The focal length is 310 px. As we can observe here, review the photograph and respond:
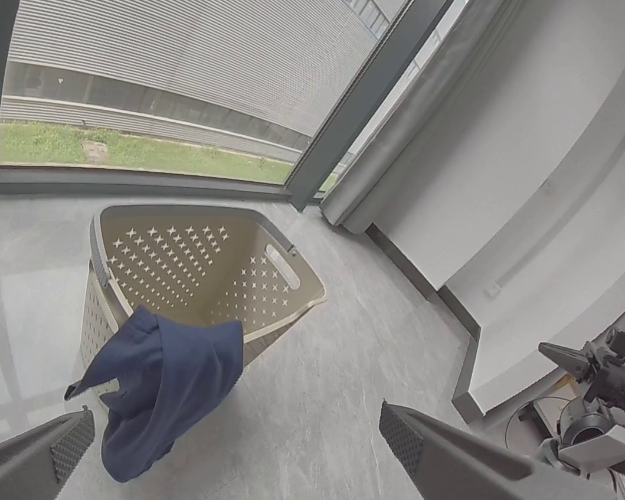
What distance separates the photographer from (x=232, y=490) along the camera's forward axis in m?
0.502

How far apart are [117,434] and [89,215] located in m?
0.721

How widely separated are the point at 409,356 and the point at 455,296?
1.025 meters

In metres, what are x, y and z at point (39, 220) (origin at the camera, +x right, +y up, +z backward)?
(-0.735, 0.089, -0.619)

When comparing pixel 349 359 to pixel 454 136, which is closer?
pixel 349 359

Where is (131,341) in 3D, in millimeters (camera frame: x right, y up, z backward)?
(-177, -93, -262)

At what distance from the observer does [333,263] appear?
1.541 m

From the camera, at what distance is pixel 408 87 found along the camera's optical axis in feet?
5.059

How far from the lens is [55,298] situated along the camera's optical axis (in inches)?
20.61

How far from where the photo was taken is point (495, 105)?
5.221ft

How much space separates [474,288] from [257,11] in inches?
82.00

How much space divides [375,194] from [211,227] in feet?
4.624

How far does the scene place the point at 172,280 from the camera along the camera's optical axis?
61.4 centimetres

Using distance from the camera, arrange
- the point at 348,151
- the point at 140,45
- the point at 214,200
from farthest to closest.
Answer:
the point at 348,151, the point at 214,200, the point at 140,45

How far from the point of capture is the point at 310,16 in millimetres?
1032

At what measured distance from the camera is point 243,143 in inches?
51.73

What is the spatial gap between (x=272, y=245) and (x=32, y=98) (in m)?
0.776

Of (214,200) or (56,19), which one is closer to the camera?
(56,19)

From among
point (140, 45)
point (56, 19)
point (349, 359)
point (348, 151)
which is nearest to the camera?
point (56, 19)

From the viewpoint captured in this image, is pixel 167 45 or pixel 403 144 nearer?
pixel 167 45

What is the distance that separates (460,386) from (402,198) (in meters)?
1.167

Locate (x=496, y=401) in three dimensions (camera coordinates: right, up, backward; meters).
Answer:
(0.832, -0.635, -1.205)

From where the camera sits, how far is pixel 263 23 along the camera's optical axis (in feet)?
3.038
